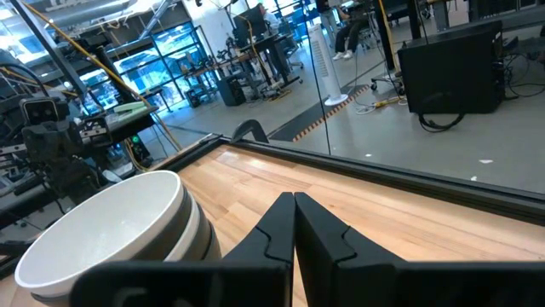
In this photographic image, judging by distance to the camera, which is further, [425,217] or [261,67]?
[261,67]

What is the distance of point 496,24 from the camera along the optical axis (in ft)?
5.652

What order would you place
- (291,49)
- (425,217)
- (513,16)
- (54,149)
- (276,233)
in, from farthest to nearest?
(291,49) → (513,16) → (54,149) → (425,217) → (276,233)

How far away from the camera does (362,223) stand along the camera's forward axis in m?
0.330

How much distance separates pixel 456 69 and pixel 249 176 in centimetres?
198.4

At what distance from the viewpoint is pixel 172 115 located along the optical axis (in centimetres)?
507.5

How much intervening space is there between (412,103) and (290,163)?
6.825ft

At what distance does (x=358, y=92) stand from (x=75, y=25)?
4.500 m

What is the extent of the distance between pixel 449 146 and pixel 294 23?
3760 mm

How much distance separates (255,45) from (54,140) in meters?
4.017

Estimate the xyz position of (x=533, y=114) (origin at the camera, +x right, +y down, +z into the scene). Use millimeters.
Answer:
(1664, -256, 1721)

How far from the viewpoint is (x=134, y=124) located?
3.514ft

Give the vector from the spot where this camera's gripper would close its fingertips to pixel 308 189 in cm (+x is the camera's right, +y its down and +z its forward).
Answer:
(5.0, 3.6, 32.9)

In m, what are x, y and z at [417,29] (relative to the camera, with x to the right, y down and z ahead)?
(1.349, -1.152, 2.496)

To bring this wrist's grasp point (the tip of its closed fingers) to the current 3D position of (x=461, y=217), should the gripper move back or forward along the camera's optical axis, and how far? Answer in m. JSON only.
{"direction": "forward", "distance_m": 0.176}

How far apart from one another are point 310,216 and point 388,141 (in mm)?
2228

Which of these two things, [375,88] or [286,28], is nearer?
[375,88]

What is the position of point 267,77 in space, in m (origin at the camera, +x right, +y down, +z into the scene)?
(-0.047, -1.298, 4.577)

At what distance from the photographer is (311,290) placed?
0.259ft

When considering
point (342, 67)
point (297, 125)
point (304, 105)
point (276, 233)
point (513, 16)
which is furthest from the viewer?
point (342, 67)

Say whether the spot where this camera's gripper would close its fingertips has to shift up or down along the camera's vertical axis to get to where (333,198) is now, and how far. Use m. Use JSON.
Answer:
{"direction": "down", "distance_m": 0.043}

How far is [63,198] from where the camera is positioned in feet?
2.060

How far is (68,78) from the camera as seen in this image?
0.977 metres

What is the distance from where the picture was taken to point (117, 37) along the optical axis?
4611 millimetres

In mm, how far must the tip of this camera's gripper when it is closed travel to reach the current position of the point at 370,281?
65

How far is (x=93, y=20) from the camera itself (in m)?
4.475

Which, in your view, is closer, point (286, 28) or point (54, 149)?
point (54, 149)
